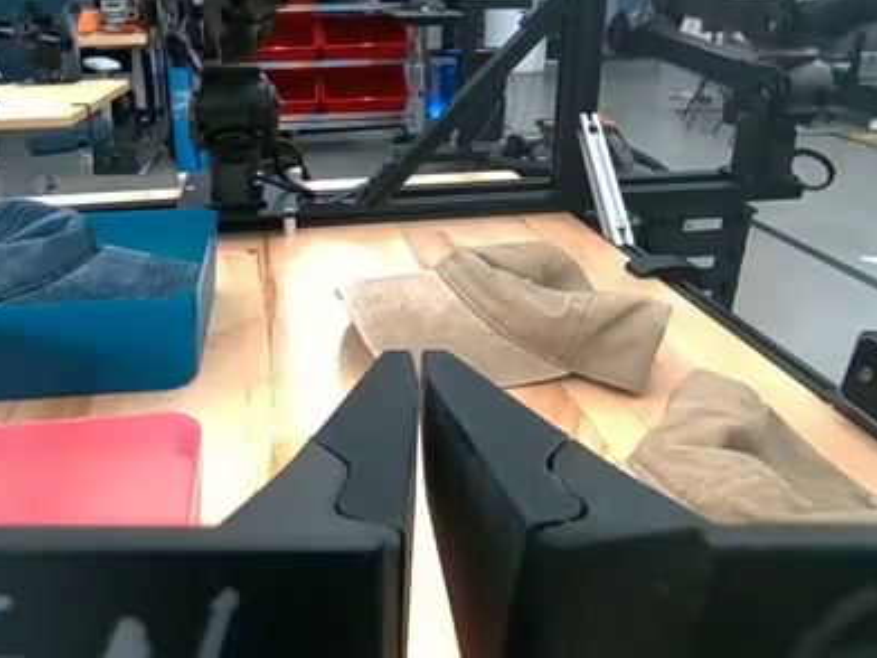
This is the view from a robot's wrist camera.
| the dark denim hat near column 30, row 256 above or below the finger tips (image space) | above |
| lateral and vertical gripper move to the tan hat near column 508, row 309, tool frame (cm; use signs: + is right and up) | (9, -14) |
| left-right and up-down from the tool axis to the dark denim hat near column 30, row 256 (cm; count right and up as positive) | (-23, -11) |
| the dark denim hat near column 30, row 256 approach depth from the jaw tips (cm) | 36 |
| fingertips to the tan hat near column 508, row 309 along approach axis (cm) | 35 |
